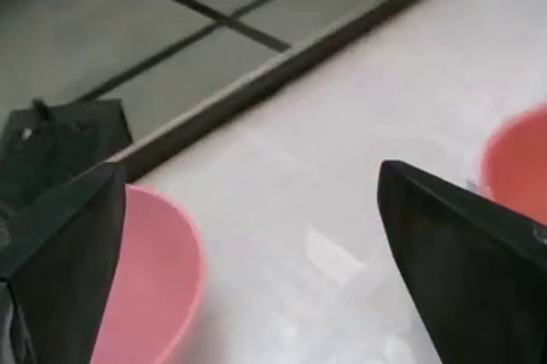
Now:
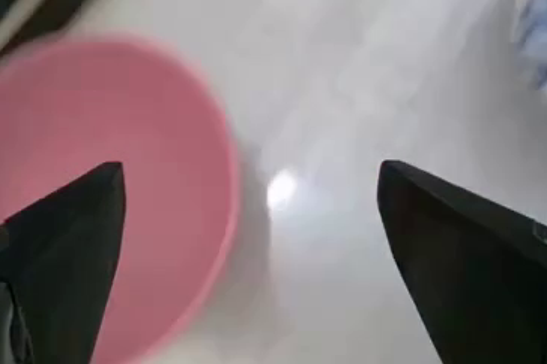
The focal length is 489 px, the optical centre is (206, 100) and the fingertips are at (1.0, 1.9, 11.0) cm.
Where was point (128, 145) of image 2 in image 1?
[133, 272]
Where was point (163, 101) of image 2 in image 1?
[168, 247]
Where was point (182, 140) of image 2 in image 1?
[171, 277]
